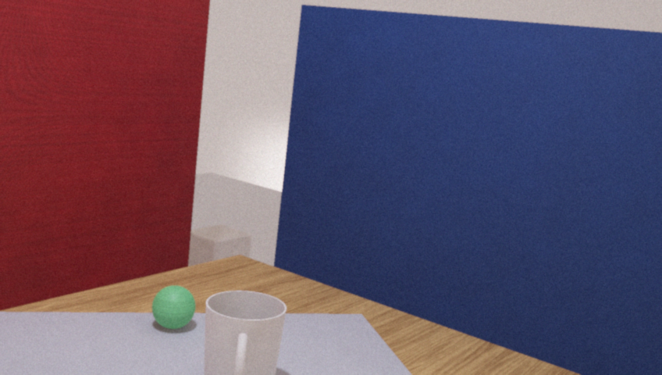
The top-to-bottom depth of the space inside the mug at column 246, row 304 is 9.7cm.
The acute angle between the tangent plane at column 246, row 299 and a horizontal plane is 88 deg.
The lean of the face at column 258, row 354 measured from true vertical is 3 deg.
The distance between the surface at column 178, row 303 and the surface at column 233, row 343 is 19.5cm.
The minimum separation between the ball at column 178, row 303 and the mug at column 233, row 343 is 11.5cm.
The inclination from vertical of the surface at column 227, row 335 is 3 deg.
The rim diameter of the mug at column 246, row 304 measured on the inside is 8.5cm.
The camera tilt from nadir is 79 deg.
